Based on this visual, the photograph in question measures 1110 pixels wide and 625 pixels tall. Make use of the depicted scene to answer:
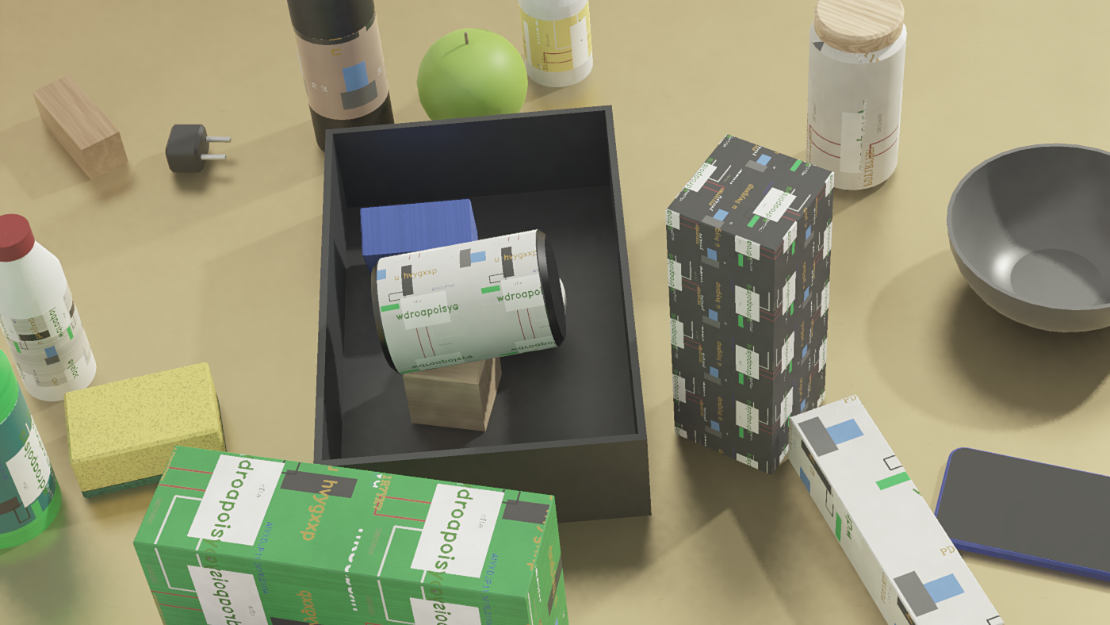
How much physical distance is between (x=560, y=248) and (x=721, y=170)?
0.266m

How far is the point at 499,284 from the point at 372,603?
0.809 ft

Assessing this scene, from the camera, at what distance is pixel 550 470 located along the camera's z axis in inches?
48.47

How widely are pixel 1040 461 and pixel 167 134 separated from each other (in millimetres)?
692

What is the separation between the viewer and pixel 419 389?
1300 mm

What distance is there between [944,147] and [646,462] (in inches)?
15.46

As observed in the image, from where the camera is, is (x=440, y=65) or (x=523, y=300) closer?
(x=523, y=300)

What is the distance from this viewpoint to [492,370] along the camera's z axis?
1322 millimetres

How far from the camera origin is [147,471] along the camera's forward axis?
1.303 meters

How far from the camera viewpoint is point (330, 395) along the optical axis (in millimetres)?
1286

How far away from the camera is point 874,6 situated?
53.72 inches

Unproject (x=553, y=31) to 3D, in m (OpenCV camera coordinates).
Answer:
(-0.001, -0.208, 1.507)

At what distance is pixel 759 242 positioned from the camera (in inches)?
44.88

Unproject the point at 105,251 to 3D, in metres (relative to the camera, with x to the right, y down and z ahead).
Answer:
(-0.322, -0.043, 1.461)

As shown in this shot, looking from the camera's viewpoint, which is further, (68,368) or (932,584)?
(68,368)

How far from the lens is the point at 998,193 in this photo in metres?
1.392

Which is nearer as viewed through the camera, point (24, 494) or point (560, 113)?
point (24, 494)

